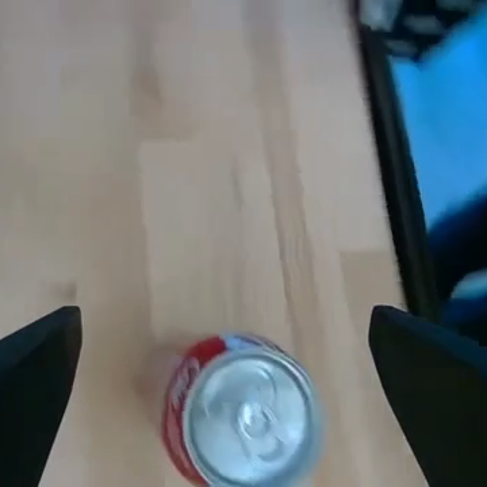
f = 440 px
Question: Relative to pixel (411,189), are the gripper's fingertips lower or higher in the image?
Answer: lower

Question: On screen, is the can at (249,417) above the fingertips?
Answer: no

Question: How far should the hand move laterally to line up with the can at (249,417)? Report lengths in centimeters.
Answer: right 1.6 centimeters

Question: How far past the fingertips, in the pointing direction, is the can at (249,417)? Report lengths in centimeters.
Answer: 3.6 centimeters

